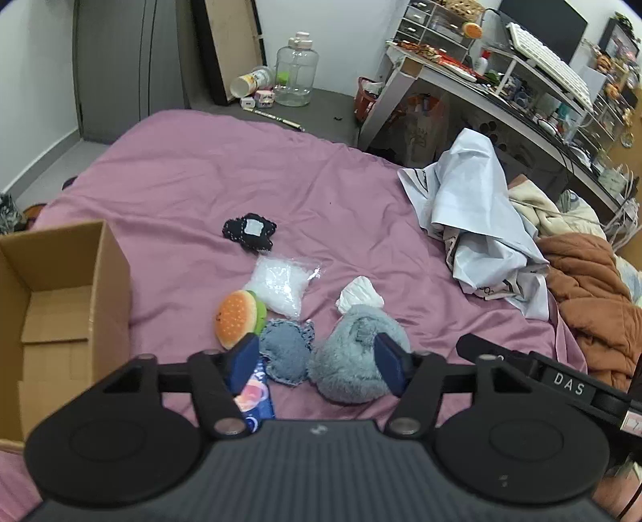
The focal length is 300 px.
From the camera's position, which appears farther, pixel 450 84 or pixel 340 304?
pixel 450 84

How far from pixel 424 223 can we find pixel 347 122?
17.79 inches

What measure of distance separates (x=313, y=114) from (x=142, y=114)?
34.36 inches

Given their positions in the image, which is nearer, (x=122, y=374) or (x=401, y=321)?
(x=122, y=374)

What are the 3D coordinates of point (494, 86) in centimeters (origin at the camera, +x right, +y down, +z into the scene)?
(53.5, -54.7, 66.0)

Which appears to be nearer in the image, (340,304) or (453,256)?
(340,304)

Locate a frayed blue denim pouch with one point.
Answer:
(286,353)

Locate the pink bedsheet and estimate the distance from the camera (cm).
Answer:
(248, 169), 46.6 cm

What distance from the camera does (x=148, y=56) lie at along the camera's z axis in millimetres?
842

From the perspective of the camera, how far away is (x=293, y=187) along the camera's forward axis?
46.1 cm

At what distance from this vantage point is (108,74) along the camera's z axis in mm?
878

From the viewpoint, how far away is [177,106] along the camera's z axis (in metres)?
1.021

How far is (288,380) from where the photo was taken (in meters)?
0.266

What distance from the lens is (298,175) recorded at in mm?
483

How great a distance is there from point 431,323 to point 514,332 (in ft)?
0.520

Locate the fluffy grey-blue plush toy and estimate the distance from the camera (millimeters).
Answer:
(353, 357), 238 millimeters

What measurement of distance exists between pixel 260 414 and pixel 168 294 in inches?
6.47

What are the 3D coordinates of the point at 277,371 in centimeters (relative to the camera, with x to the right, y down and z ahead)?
(-3.7, 9.5, 26.4)

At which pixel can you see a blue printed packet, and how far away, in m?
(255, 396), 0.235 m

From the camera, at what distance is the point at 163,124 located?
0.493m

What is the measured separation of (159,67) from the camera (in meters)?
0.884
